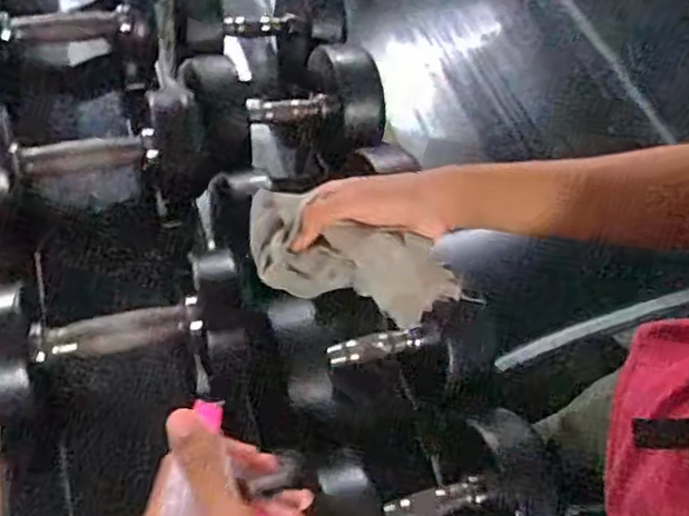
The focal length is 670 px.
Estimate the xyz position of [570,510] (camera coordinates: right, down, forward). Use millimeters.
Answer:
(256, 287, 761)

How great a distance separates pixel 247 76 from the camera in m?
1.218

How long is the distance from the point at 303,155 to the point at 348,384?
1.387 feet

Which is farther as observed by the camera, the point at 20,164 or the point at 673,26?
the point at 673,26

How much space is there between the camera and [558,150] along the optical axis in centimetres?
186.2

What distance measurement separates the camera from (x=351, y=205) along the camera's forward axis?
0.479 metres

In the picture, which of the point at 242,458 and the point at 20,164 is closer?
the point at 242,458

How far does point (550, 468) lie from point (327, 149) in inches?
23.11

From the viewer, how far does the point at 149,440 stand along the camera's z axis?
0.649 metres

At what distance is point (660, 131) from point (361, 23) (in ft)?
3.022

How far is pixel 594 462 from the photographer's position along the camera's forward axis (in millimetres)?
776

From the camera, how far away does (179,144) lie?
0.740m

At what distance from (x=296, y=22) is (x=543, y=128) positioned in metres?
0.911

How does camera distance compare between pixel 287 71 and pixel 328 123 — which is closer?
pixel 328 123

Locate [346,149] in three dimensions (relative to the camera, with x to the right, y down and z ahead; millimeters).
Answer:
(4, -175, 1084)

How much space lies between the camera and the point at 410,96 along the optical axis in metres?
2.272

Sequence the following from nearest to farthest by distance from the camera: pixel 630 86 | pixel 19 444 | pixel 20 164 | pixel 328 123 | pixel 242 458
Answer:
1. pixel 242 458
2. pixel 19 444
3. pixel 20 164
4. pixel 328 123
5. pixel 630 86

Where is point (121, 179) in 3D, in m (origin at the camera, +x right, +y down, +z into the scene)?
(-0.239, -0.084, 0.720)

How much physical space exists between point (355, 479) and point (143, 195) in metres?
0.389

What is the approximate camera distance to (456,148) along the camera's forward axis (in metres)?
1.820

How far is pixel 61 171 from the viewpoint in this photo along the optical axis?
698 millimetres

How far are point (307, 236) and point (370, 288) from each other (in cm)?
6.3

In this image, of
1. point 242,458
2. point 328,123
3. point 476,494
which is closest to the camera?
point 242,458
